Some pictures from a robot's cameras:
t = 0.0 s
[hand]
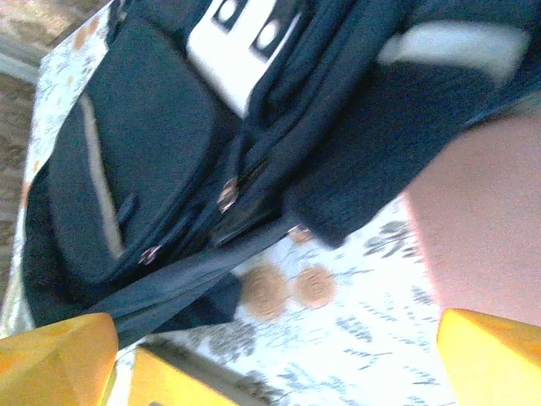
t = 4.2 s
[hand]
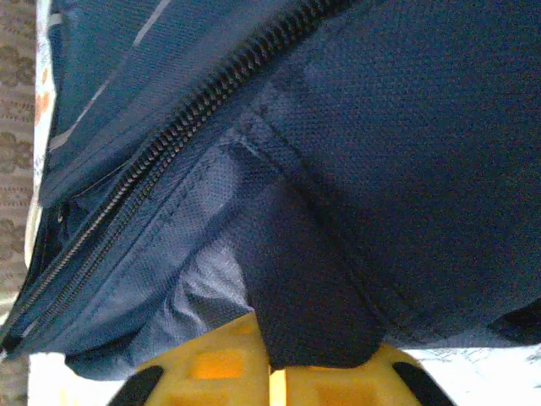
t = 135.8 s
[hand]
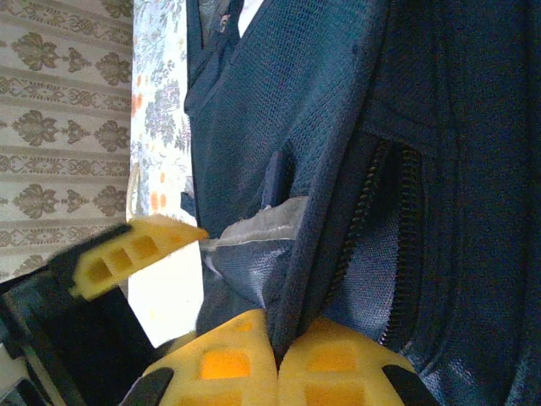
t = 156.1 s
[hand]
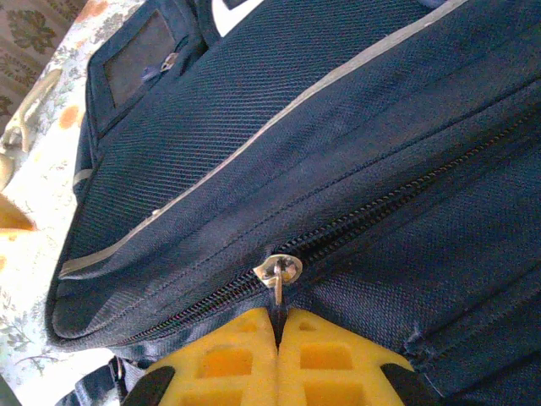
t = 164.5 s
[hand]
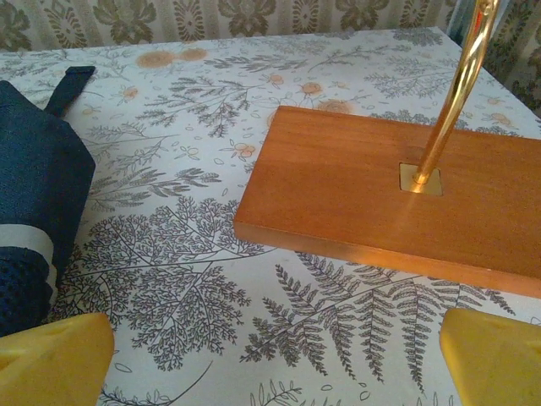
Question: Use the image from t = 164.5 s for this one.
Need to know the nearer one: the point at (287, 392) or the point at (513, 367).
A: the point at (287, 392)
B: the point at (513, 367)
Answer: B

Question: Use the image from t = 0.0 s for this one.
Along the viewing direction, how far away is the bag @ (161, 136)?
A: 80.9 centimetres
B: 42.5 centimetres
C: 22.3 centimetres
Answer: C

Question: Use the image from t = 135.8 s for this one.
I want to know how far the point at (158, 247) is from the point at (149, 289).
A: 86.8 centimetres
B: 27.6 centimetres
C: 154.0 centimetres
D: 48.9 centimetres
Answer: D

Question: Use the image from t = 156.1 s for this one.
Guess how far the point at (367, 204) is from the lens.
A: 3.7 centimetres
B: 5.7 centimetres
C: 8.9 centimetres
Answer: C

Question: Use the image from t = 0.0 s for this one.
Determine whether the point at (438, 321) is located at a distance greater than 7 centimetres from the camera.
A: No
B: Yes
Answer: B

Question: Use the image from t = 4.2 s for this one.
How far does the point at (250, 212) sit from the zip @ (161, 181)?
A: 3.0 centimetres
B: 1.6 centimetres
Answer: A

